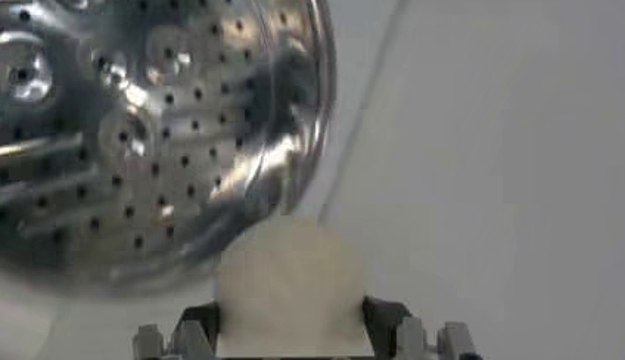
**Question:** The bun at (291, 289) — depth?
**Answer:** Judging by eye, the bun at (291, 289) is 224 mm from the camera.

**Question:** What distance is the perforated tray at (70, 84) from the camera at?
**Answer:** From the viewpoint of this photo, the perforated tray at (70, 84) is 313 mm away.

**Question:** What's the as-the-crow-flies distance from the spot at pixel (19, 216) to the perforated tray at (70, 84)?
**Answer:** A string stretched from the spot at pixel (19, 216) to the perforated tray at (70, 84) would measure 92 mm.

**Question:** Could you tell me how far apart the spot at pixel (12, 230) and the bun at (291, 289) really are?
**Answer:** A string stretched from the spot at pixel (12, 230) to the bun at (291, 289) would measure 187 mm.

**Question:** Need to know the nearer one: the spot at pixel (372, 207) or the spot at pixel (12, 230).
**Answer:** Depth-wise, of the spot at pixel (372, 207) and the spot at pixel (12, 230), the nearer is the spot at pixel (12, 230).

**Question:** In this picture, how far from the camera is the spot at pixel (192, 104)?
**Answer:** The estimated depth of the spot at pixel (192, 104) from the camera is 367 mm.

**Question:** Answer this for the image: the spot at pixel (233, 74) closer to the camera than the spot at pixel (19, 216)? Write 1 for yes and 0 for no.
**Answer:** 0

